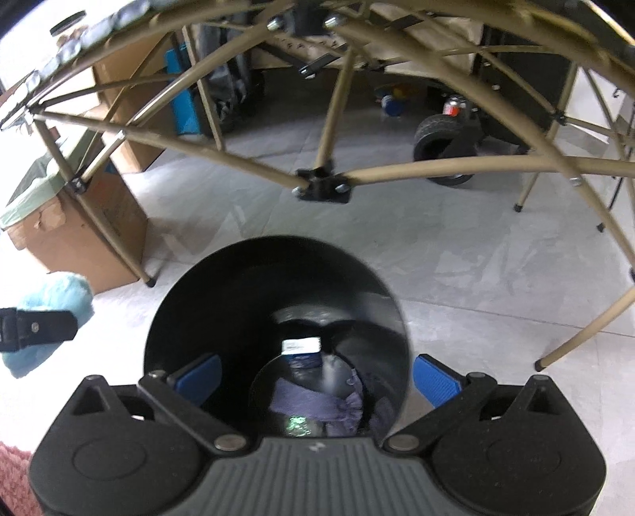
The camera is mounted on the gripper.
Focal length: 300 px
farther target (the spot at column 124, row 264, the spot at column 290, row 300):
the spot at column 124, row 264
far object the spot at column 547, row 182 vs the small white-labelled packet:
the spot at column 547, row 182
front-most of the spot at column 562, row 181, the black bin located at column 191, row 318:
the black bin located at column 191, row 318
the spot at column 438, row 132 vs the spot at column 334, row 345 farther:
the spot at column 438, row 132
